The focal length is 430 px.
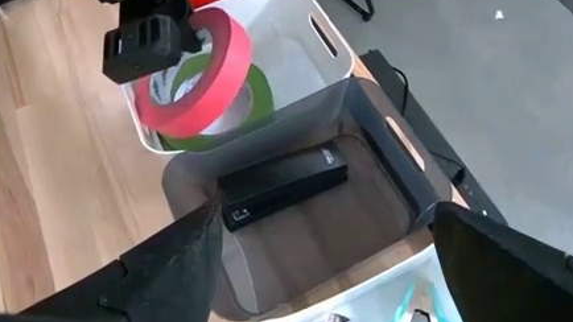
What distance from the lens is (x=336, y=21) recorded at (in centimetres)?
165.5

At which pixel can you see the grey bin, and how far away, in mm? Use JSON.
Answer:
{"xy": [392, 190], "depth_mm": 401}

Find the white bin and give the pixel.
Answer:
[320, 81]

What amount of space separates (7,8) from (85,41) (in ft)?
0.433

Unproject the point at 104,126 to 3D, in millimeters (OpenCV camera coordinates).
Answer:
(-193, -38, 456)

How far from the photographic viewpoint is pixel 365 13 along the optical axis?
1631 mm

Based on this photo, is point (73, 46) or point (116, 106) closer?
point (116, 106)

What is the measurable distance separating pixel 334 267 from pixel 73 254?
0.783 feet

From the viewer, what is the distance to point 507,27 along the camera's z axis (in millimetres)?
1604

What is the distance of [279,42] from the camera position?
47.9 cm

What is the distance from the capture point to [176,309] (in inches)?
2.97

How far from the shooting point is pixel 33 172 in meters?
0.435

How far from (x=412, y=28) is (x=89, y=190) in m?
1.481

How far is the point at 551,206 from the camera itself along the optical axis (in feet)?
4.206

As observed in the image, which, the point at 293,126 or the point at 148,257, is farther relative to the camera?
the point at 293,126

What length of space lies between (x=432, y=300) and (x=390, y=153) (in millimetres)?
128

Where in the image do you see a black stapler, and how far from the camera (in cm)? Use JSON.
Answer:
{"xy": [284, 188], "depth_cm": 36.7}

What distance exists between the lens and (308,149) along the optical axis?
38.1cm

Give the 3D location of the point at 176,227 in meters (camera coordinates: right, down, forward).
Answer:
(-0.023, 0.014, 0.090)

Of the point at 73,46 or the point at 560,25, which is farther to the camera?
the point at 560,25
